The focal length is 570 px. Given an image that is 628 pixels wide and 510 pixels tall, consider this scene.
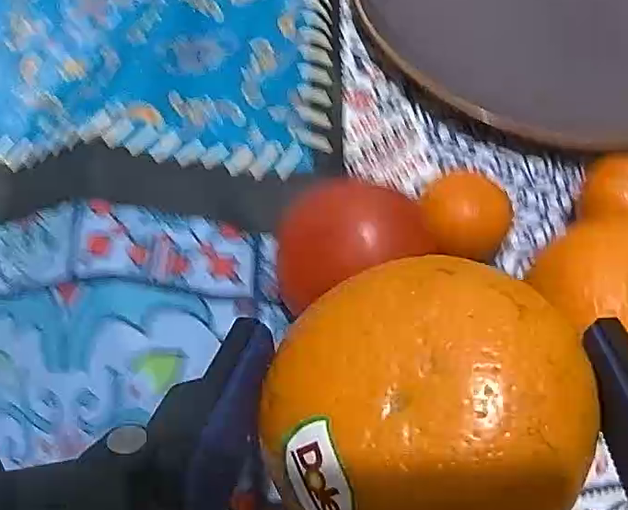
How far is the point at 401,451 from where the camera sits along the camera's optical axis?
84mm

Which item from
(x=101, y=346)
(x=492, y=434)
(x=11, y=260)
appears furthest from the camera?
(x=11, y=260)

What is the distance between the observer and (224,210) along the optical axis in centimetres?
20.3

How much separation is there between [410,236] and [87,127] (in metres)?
0.133

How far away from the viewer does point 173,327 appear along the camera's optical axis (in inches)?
6.74

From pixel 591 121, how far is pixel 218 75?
16.5 cm

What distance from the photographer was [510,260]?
7.64 inches

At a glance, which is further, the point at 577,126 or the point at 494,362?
the point at 577,126

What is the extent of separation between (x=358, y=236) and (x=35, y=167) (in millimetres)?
141

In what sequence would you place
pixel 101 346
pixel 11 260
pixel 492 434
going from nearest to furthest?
pixel 492 434 < pixel 101 346 < pixel 11 260

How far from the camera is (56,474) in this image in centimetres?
7.8

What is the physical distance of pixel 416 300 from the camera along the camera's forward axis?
9.7cm

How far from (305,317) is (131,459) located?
4.4 cm

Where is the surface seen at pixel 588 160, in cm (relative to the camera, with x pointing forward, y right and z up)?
(21.6, 11.5, 3.8)

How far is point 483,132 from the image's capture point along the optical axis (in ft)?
0.728

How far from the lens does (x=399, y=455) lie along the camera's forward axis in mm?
84

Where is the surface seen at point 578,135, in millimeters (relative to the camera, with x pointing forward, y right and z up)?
(208, 107, 47)

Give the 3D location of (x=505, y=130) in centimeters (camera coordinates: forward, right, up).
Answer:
(20.7, 7.4, 4.8)

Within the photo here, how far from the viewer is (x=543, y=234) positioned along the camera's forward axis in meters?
0.199

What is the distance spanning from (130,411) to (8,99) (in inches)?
6.06

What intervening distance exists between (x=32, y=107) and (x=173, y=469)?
0.671 ft

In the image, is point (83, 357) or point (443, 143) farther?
point (443, 143)

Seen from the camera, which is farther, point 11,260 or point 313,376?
point 11,260
